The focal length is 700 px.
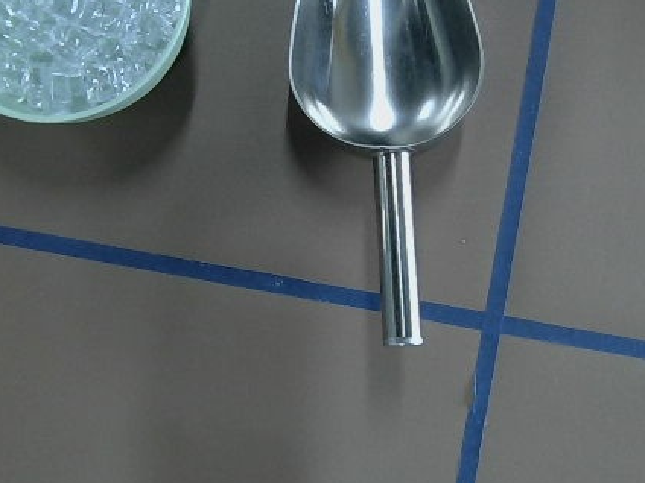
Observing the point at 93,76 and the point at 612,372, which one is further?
the point at 612,372

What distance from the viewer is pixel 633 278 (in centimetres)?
37.7

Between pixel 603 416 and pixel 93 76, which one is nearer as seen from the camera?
pixel 93 76

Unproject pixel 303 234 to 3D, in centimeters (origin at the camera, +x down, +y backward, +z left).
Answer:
(-0.4, -38.7, 1.0)

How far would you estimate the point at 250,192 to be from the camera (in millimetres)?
390

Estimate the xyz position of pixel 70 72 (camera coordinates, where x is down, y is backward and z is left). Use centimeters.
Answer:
(-8.5, -35.4, 12.6)

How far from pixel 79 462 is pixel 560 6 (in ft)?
1.195

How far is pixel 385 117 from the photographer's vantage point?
35.8 cm

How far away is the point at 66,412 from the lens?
38.7 centimetres

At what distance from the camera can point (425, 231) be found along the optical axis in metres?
0.384

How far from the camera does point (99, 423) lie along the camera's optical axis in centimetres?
38.6

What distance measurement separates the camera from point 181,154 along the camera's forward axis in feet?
1.289

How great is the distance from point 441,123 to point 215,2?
0.150 m

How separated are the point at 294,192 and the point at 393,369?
11.1 centimetres

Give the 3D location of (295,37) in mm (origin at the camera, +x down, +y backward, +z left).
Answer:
(-104, -358, 14)

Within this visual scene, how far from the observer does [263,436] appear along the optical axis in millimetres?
381

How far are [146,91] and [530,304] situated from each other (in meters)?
0.231

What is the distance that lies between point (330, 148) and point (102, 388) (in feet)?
0.596

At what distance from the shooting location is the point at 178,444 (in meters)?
0.383

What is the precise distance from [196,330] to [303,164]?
108 mm
